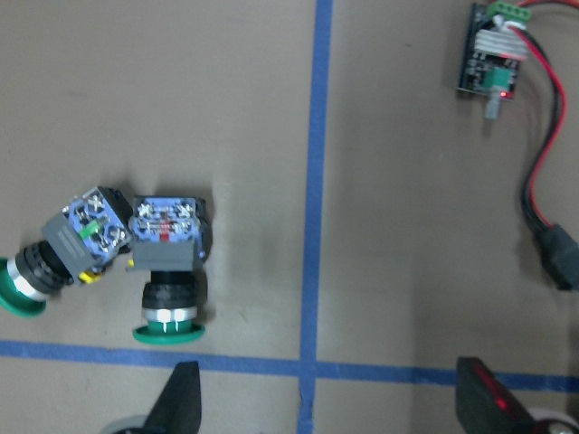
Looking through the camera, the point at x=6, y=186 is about 9.9 in away.
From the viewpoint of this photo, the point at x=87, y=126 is 9.8 in away.
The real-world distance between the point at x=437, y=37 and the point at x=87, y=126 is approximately 8.4 in.
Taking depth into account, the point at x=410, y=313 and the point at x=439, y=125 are 4.5 in apart.
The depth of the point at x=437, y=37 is 9.8 in.
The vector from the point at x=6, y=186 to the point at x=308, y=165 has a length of 7.1 in.
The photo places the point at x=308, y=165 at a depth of 9.8 in.
